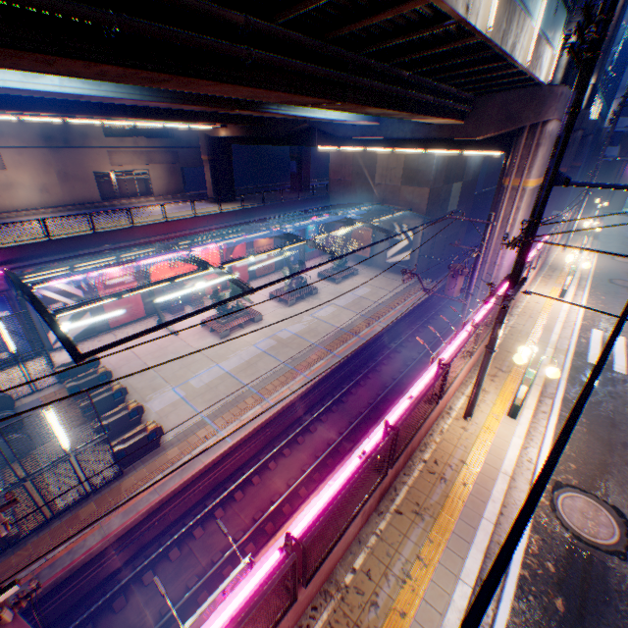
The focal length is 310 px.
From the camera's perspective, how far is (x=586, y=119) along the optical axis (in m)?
25.4

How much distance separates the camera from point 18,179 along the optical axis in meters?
31.9

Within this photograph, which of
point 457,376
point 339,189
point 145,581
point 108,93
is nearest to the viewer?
point 457,376

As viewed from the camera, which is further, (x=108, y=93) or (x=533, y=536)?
(x=108, y=93)

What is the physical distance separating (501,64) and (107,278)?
24822 mm

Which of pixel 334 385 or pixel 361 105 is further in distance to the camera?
pixel 334 385

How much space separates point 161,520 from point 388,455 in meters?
11.9

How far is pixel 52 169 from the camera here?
1323 inches

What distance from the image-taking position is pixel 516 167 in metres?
17.2

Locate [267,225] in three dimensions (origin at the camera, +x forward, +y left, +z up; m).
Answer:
(26.62, 3.95, 7.53)

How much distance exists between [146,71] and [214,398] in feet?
49.9

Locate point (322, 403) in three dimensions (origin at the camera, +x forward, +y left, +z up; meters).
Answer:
(19.09, -0.51, -5.46)

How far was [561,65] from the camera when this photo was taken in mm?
14727

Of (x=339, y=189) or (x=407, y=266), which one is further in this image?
(x=339, y=189)

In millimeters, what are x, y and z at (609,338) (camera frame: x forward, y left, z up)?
(2072, -1952, -159)

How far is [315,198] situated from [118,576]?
112 feet

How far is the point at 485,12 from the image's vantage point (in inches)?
318

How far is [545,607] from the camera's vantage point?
17.6 ft

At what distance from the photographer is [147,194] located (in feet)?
142

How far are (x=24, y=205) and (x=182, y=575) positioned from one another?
129 feet

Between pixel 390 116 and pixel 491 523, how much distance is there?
51.5ft

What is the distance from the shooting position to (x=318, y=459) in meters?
15.4

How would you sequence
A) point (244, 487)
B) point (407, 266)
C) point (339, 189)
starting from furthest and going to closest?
point (339, 189), point (407, 266), point (244, 487)
